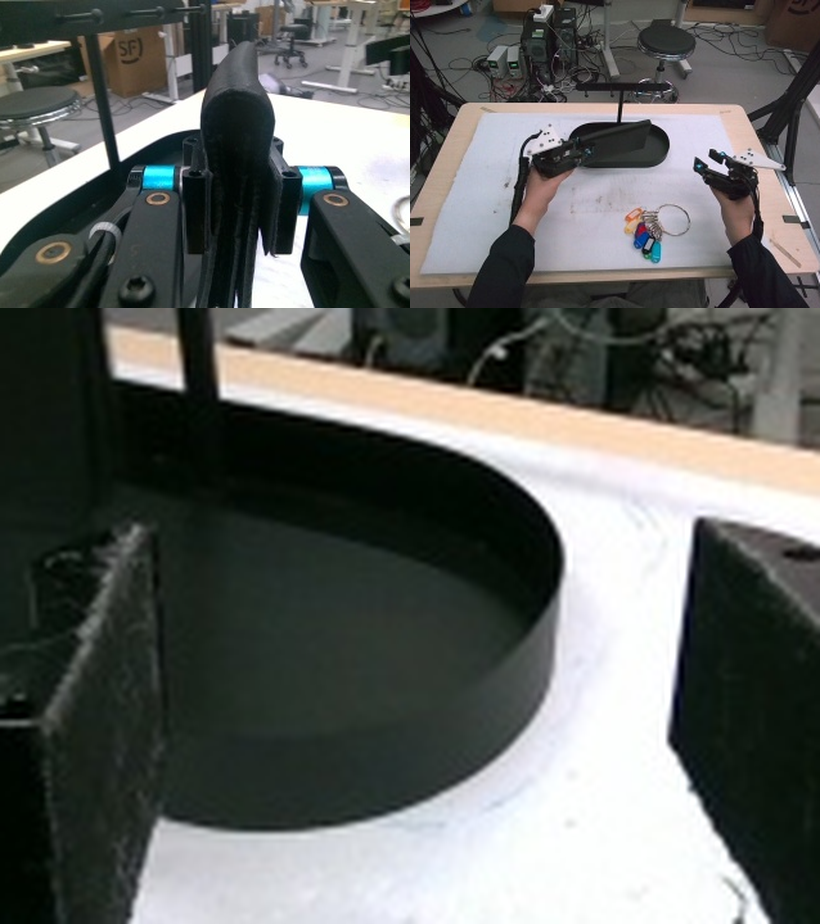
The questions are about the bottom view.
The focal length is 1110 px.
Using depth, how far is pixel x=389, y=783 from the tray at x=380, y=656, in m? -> 0.063 m
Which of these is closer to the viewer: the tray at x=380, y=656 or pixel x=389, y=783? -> Pixel x=389, y=783
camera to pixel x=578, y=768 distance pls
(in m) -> 0.277 m
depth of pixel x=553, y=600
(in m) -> 0.283 m
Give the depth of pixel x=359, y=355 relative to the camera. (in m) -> 1.765 m
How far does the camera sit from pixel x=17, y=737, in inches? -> 3.0 in
